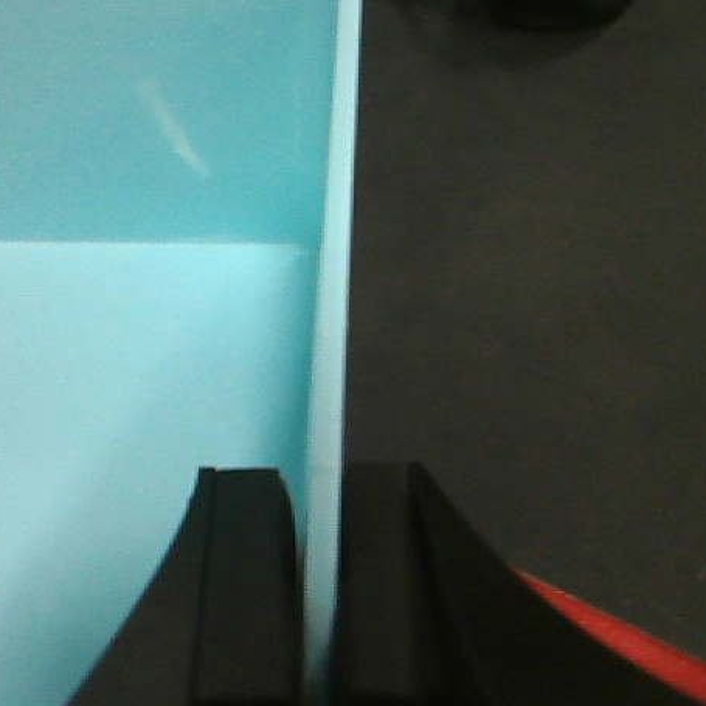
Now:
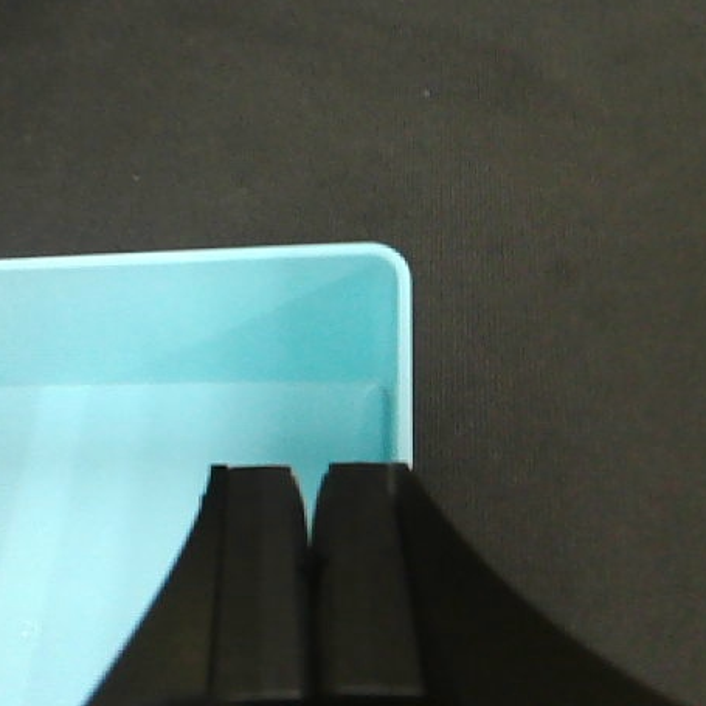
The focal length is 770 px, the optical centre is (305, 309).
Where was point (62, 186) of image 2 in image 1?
hidden
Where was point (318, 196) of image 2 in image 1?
hidden
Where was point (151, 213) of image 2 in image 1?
hidden
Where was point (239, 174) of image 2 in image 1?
hidden
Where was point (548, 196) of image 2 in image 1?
[466, 344]
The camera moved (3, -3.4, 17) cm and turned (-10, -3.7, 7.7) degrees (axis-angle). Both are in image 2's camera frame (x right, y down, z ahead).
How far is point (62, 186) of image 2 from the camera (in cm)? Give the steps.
In image 1: hidden, so can't triangulate
Estimated depth ≈ 42.6 cm
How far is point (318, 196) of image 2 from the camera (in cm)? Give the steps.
In image 1: hidden, so can't triangulate
Estimated depth ≈ 40.0 cm
